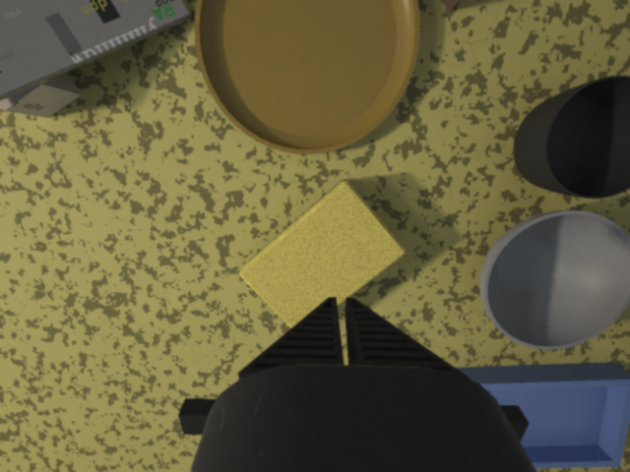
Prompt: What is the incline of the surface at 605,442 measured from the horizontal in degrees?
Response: 90

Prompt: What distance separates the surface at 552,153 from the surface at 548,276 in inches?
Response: 3.9

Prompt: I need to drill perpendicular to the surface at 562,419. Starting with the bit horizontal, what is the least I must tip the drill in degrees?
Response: 90

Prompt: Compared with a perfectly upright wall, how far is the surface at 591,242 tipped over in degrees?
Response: 37

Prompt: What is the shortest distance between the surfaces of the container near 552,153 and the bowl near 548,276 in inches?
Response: 0.3

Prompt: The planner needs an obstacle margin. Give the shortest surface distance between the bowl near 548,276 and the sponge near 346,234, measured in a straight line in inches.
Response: 2.2

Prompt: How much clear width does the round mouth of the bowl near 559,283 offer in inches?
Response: 3.9

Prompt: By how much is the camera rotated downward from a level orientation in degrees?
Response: 76

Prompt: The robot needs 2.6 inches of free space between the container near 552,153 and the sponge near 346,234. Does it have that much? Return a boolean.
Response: true

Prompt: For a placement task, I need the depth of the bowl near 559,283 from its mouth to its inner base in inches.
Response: 1.5

